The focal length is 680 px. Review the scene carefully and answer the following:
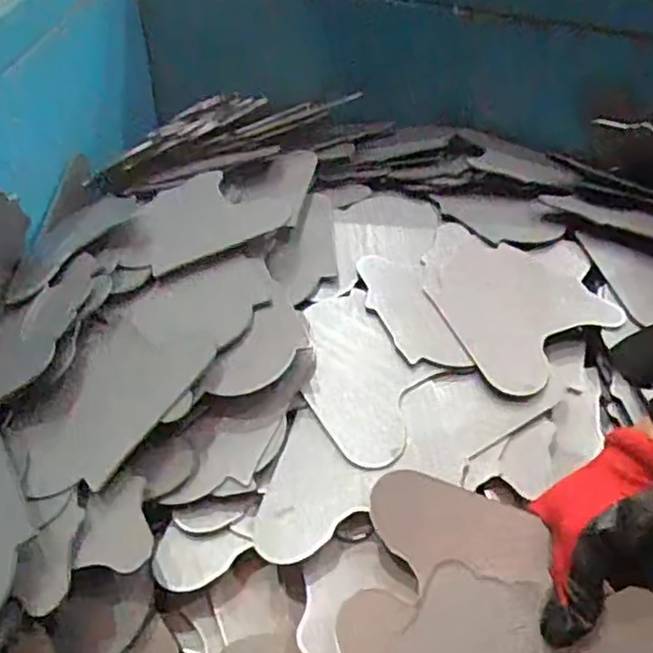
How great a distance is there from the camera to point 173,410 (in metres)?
0.444

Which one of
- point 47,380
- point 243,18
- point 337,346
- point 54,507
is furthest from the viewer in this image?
point 243,18

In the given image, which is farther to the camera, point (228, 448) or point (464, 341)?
point (464, 341)

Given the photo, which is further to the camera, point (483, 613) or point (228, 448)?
point (228, 448)

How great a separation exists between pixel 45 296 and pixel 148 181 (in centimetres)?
18.4

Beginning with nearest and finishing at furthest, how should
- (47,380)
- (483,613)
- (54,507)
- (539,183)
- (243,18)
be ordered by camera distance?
(483,613) < (54,507) < (47,380) < (539,183) < (243,18)

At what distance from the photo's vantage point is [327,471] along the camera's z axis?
0.442 metres

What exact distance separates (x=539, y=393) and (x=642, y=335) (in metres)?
0.088

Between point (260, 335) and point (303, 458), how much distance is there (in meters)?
0.098

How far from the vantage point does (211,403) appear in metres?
0.472

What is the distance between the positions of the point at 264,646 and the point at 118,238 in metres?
0.339

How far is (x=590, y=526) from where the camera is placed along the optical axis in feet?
1.156

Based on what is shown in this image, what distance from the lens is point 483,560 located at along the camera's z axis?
15.30 inches

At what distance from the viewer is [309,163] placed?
27.14 inches

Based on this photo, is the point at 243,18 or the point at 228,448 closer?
the point at 228,448

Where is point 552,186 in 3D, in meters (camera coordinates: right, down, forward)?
(0.217, -0.134, 0.651)

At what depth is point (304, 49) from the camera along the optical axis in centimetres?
89.5

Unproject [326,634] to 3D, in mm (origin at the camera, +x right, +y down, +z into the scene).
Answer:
(0, 175, 385)

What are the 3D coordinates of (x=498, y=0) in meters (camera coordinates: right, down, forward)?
(0.171, -0.323, 0.671)

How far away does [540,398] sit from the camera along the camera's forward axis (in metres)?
0.471

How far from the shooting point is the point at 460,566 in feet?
1.277

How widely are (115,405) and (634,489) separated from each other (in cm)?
32.2

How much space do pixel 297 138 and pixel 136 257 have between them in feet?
0.826
